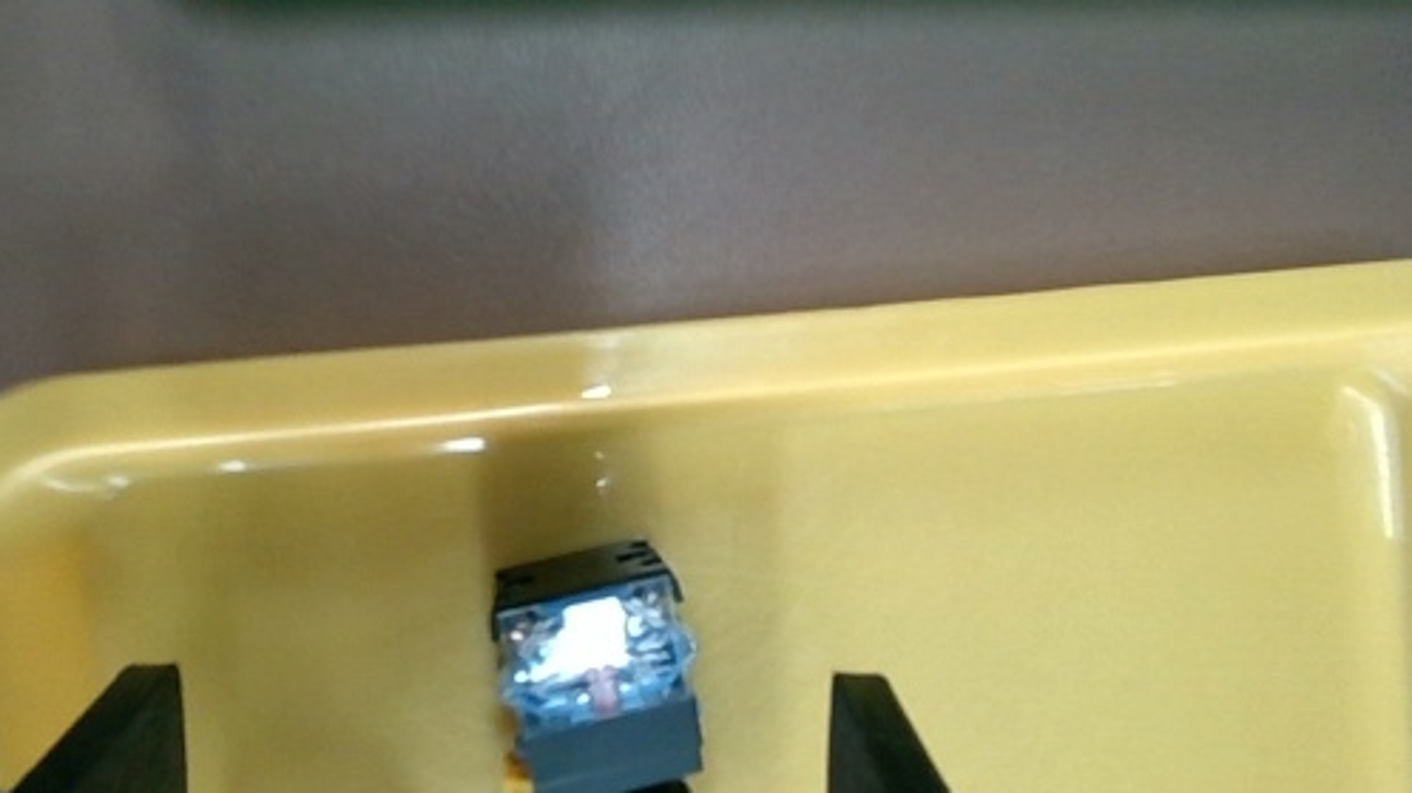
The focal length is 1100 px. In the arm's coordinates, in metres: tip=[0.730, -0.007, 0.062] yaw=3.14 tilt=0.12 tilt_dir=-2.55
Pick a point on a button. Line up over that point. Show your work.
Button: at (595, 689)
Where the gripper would land: (507, 614)
Offset right in the image ≈ 0.016 m
Offset up in the image ≈ -0.014 m
Image right, in the arm's axes = (cos(yaw), sin(yaw)) = (cos(3.14), sin(3.14)) = (-1.000, 0.002)
Image up, in the arm's axes = (-sin(yaw), cos(yaw)) = (-0.002, -1.000)
Move = offset right × image right + offset up × image up = 0.016 × (-1.000, 0.002) + (-0.014) × (-0.002, -1.000) = (-0.016, 0.014) m
Goal = tip + move = (0.730, -0.007) + (-0.016, 0.014) = (0.714, 0.007) m
Length of the move = √((-0.016)² + 0.014²) = 0.021 m
Already lined up (within 0.02 m)? 0.021 ≥ 0.02, so no
